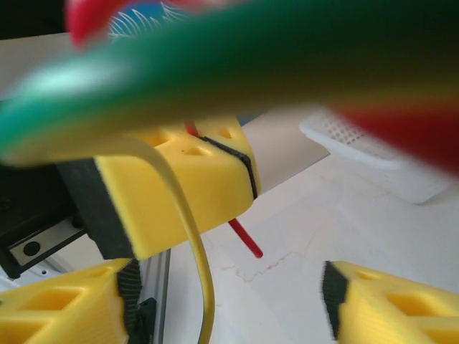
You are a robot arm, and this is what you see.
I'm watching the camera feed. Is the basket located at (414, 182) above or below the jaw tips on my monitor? above
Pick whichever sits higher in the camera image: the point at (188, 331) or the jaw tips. the jaw tips
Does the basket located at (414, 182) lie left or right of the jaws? right
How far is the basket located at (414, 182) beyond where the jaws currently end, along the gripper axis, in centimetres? 22.6 centimetres
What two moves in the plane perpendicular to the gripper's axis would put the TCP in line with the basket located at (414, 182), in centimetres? right: 22.0 centimetres, down: 8.9 centimetres
